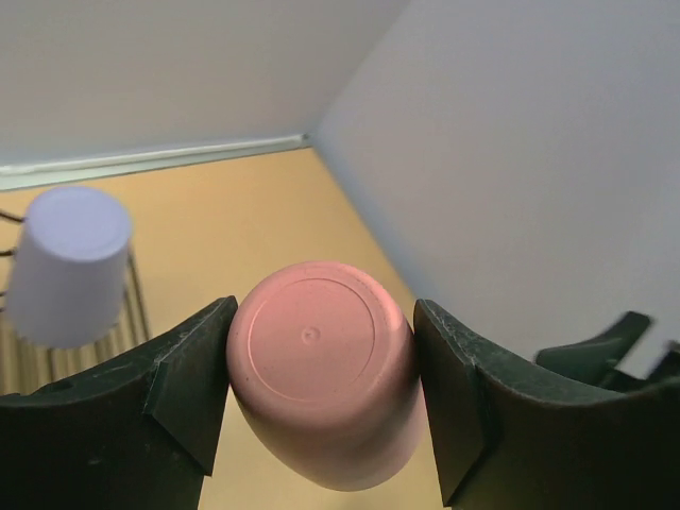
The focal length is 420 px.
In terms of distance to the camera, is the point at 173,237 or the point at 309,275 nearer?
the point at 309,275

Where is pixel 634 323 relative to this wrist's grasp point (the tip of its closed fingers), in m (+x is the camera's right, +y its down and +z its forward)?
(0.251, 0.036, 0.196)

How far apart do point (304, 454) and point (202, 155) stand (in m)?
0.668

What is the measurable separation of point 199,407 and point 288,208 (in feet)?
2.145

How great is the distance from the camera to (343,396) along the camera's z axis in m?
0.107

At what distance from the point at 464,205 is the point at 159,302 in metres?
0.537

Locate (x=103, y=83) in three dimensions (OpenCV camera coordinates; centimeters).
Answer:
(-28.8, -21.3, 49.5)

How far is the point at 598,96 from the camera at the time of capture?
57.2cm

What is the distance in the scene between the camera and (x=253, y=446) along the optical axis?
0.513m

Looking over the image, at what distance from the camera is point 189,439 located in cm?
10.2

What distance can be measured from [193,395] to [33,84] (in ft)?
1.664

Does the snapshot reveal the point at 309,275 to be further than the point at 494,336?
No

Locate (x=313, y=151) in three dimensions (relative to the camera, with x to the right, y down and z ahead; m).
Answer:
(-0.060, -0.227, 0.864)

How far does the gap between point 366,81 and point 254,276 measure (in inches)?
17.94

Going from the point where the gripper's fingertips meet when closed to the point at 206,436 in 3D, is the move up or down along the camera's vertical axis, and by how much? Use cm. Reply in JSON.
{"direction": "down", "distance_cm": 3.2}

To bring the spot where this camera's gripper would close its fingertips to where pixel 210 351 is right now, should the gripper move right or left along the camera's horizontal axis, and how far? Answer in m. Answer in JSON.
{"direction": "left", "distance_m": 0.031}

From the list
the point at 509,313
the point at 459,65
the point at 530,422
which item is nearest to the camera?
the point at 530,422

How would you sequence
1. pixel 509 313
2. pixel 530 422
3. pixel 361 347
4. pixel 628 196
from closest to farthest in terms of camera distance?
1. pixel 530 422
2. pixel 361 347
3. pixel 628 196
4. pixel 509 313

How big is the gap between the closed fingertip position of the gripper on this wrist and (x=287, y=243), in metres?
0.563

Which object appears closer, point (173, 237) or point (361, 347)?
point (361, 347)

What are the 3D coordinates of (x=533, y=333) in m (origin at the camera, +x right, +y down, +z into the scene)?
(0.344, 0.130, 0.745)

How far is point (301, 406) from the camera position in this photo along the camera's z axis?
10.7 cm

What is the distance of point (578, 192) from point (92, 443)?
704 mm

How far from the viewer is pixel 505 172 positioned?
2.284 feet

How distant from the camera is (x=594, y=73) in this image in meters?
0.567

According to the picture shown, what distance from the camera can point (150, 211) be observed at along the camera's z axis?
594 millimetres

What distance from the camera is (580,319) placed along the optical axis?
683 millimetres
